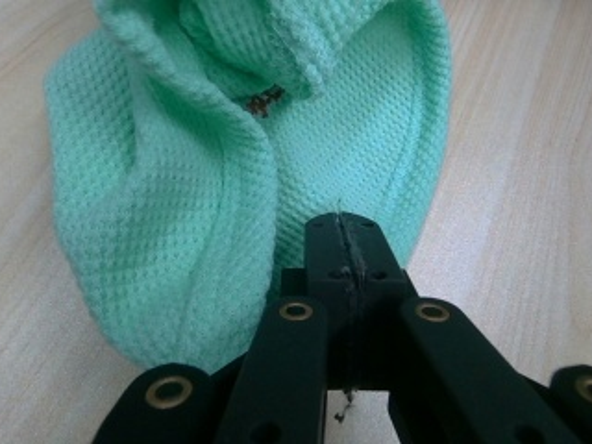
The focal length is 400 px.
Query: Along the viewing direction, how far away is point (563, 152)?
A. 14 centimeters
B. 9 centimeters
Result: A. 14 centimeters
Query: Along the viewing direction, how far away is point (448, 141)?
A. 7 centimeters
B. 14 centimeters
Result: B. 14 centimeters
Query: Along the viewing direction, how far away is point (60, 289)?
A. 47 centimeters
B. 10 centimeters
C. 100 centimeters
D. 22 centimeters
Result: B. 10 centimeters
Query: Along the viewing direction, how far away is point (302, 115)?
A. 6 centimeters
B. 10 centimeters
Result: B. 10 centimeters
Query: Along the viewing direction, how far away is point (28, 263)?
A. 10 centimeters
B. 6 centimeters
C. 17 centimeters
D. 4 centimeters
Result: A. 10 centimeters
Query: Along the viewing direction, how far away is point (37, 32)?
A. 27 centimeters
B. 6 centimeters
C. 3 centimeters
D. 13 centimeters
Result: D. 13 centimeters
Query: What's the distance between point (448, 141) and point (60, 289)?
A. 7 centimeters
B. 13 centimeters
Result: B. 13 centimeters
Query: distance from camera to point (65, 87)?
A. 5 centimeters
B. 7 centimeters
C. 10 centimeters
Result: C. 10 centimeters
